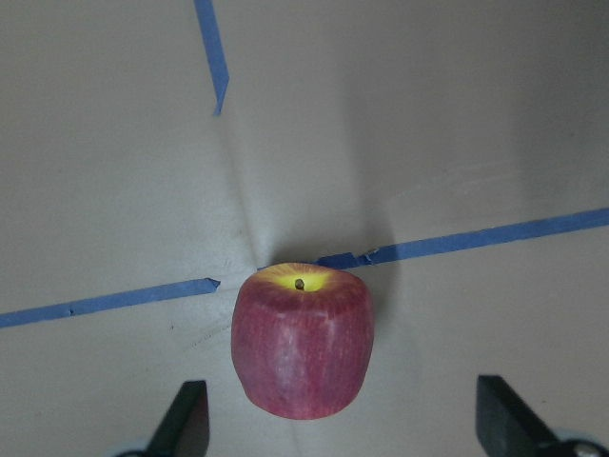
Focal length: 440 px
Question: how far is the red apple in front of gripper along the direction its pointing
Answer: 4.3 cm

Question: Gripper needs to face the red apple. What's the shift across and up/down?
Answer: left 1.4 cm, up 1.3 cm

